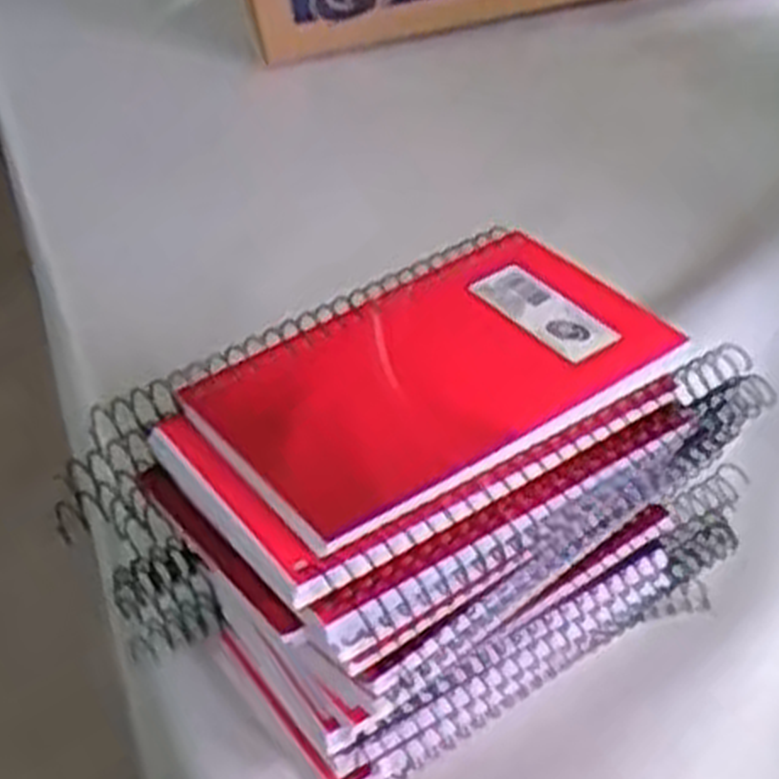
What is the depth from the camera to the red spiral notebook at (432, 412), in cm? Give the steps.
Edges: (244, 478), (617, 290)
Actual span across the line of sight ≈ 12.4 cm
Span in the image = √((617 - 244)² + (478 - 290)²) = 418 px
Focal length ≈ 1250 px
Distance from the camera = focal length × actual span / span in the image = 1250 × 12.4 / 418 = 37.1 cm
